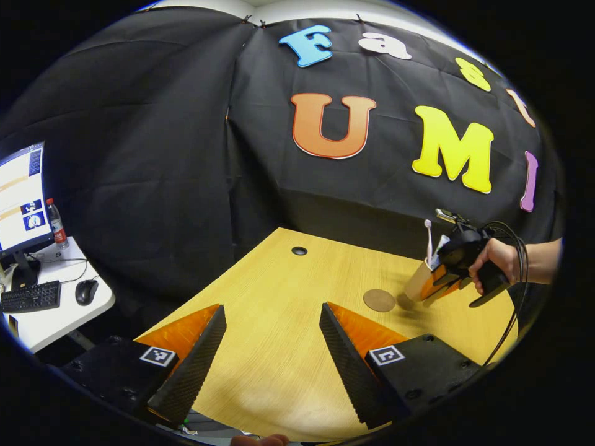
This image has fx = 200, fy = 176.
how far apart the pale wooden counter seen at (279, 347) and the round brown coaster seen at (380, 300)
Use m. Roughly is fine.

Around 0.27 m

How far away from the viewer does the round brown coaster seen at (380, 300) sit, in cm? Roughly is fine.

Around 41 cm

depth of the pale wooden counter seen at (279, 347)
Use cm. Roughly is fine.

Around 27 cm

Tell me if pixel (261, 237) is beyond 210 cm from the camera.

No

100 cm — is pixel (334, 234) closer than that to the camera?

Yes

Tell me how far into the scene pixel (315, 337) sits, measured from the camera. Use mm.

Around 302 mm

